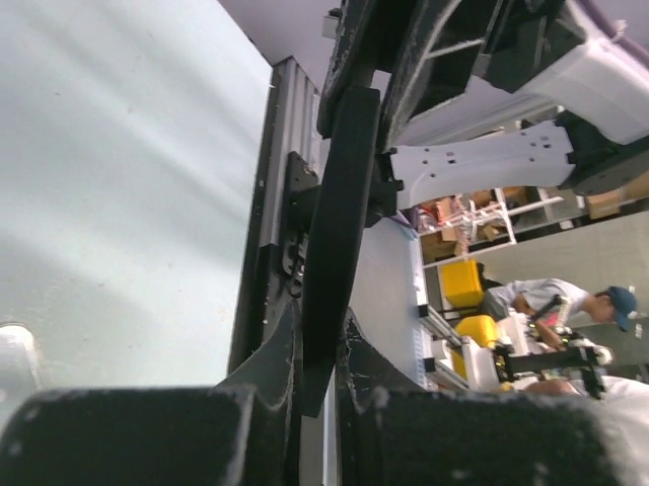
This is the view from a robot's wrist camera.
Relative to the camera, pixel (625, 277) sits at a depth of 3.00 m.
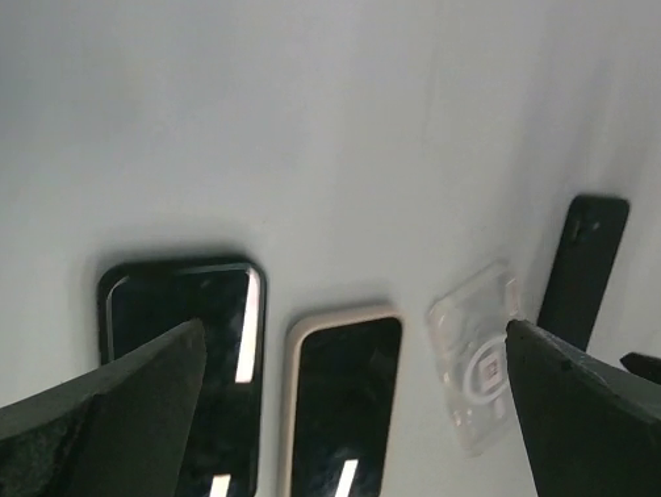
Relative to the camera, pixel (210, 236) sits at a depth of 0.24 m.
